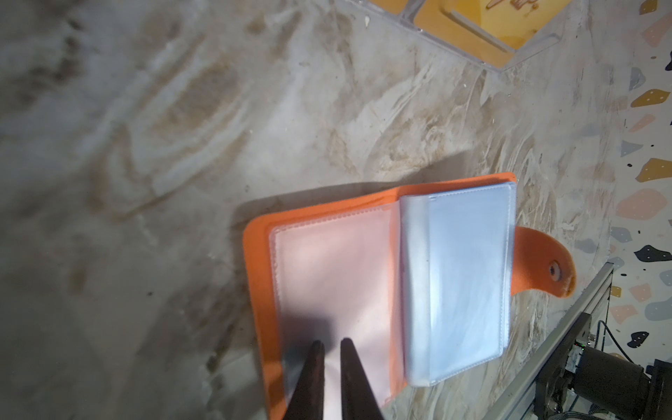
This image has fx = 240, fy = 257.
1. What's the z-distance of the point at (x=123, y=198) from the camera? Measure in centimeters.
6.2cm.
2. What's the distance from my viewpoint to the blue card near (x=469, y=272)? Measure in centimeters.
12.8cm.
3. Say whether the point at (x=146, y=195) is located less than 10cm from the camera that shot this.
Yes.
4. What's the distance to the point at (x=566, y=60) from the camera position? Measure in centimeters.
22.3cm.
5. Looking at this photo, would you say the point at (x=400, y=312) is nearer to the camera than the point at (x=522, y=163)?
Yes.
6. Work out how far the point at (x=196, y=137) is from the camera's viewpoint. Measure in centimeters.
6.9cm.
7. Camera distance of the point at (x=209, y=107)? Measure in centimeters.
7.0cm.
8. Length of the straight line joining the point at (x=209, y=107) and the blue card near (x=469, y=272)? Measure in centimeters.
13.8cm.
